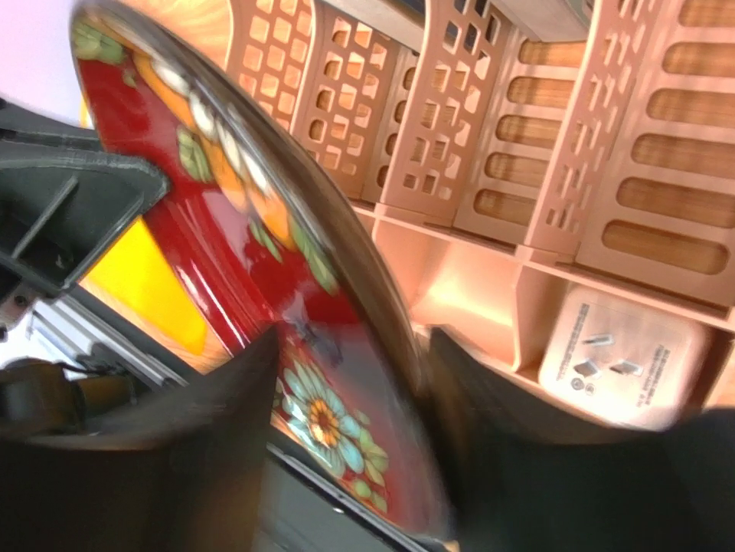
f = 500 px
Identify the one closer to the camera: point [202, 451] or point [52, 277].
point [202, 451]

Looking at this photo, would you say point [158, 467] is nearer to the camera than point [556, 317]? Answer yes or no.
Yes

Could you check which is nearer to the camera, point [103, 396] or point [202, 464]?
point [202, 464]

